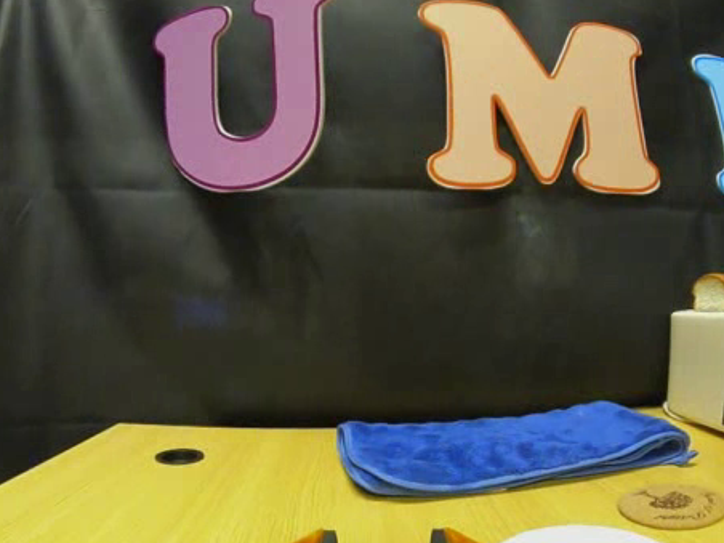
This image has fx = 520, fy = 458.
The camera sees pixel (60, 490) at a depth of 15 inches.
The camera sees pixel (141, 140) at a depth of 27 inches.
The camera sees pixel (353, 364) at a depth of 26 inches.
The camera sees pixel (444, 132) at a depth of 26 inches.
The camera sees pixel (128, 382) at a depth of 26 inches.
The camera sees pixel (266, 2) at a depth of 26 inches.
